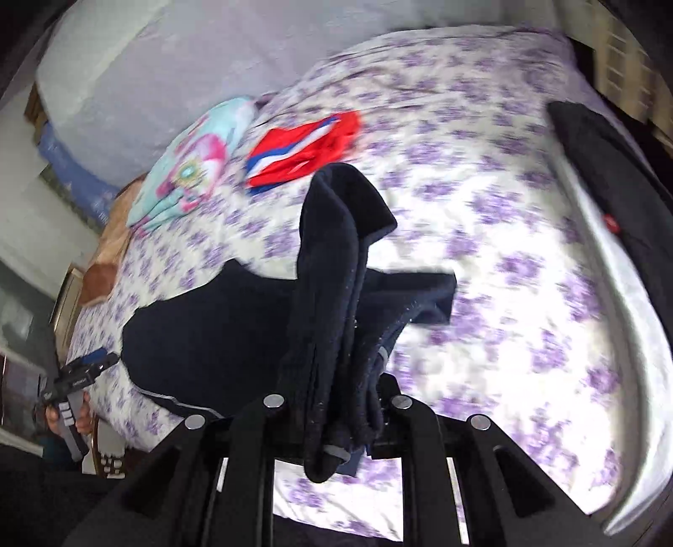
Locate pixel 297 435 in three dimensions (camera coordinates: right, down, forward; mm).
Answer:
(-13, 47, 70)

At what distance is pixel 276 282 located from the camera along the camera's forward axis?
1.071 feet

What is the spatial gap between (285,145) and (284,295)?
14.13 inches

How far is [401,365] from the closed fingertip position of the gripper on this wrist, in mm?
140

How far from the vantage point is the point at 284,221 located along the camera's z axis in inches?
16.27

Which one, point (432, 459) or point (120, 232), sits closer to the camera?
point (432, 459)

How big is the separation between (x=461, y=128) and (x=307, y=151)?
0.983 ft

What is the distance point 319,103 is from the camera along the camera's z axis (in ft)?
1.824

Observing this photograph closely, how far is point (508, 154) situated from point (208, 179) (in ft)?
2.081

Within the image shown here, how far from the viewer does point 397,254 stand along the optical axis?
303 mm

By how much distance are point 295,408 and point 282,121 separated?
74.8 centimetres

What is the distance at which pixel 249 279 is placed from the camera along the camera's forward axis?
1.095 ft

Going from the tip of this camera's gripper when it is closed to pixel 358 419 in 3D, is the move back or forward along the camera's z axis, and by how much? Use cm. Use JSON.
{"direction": "back", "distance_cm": 5.5}

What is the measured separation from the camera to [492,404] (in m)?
0.188

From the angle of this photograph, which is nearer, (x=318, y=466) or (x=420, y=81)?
(x=318, y=466)

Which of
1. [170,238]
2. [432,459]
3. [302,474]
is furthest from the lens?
[170,238]

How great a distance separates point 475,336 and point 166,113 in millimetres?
1121

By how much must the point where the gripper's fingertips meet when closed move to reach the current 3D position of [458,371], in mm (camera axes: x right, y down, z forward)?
(114, 45, 90)

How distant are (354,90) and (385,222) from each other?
600 millimetres

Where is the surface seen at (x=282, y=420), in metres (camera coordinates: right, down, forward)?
(-0.018, 0.044, 0.075)

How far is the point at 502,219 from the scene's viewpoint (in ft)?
0.876

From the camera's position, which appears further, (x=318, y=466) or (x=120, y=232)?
(x=120, y=232)

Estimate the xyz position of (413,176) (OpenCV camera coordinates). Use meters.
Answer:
(0.114, -0.164, 0.355)

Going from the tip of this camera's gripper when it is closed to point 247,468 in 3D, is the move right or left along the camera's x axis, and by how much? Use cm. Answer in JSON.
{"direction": "left", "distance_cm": 2.3}

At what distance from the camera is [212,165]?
54.5 cm

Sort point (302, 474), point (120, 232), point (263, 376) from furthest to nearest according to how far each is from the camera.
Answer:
point (120, 232), point (263, 376), point (302, 474)

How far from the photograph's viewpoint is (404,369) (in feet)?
0.798
